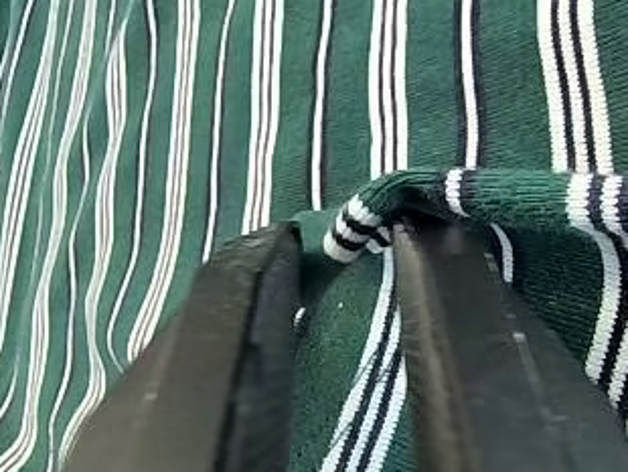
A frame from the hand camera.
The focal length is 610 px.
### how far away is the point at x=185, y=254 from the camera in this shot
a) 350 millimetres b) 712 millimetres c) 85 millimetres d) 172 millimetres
d)

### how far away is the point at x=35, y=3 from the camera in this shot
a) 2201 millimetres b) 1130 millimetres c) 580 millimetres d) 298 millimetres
d)

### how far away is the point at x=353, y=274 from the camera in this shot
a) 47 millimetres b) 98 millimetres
b)

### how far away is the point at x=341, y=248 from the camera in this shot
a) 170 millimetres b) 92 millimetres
b)

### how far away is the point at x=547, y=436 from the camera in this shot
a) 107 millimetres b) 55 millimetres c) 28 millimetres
b)

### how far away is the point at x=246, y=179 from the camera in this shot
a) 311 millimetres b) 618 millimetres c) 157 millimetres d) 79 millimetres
c)

